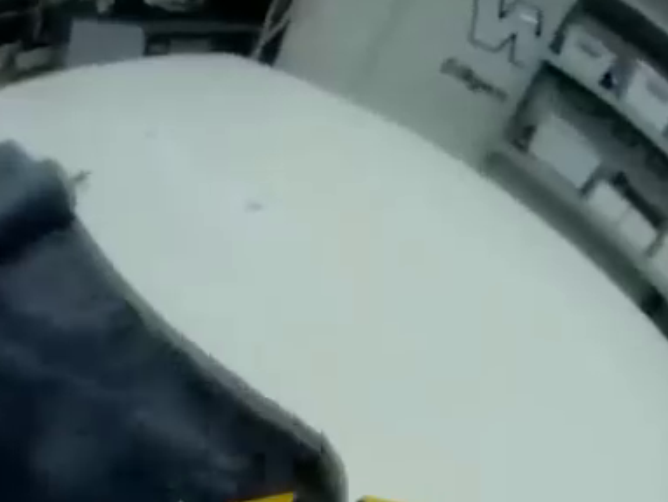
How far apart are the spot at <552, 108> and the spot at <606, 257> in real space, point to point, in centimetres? Approximately 100.2 cm.
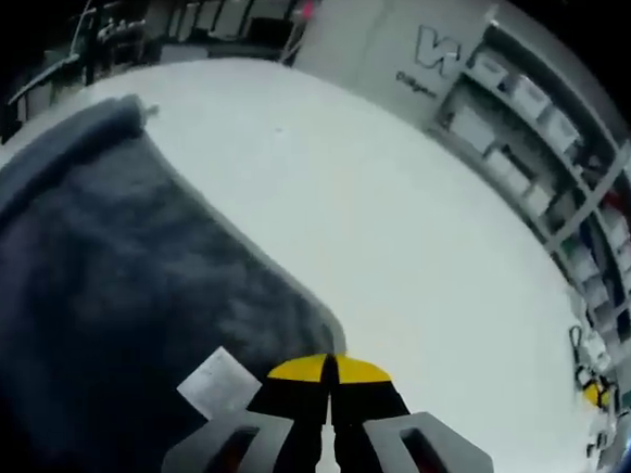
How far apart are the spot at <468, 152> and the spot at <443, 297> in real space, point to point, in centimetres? Approximately 183.8 cm.
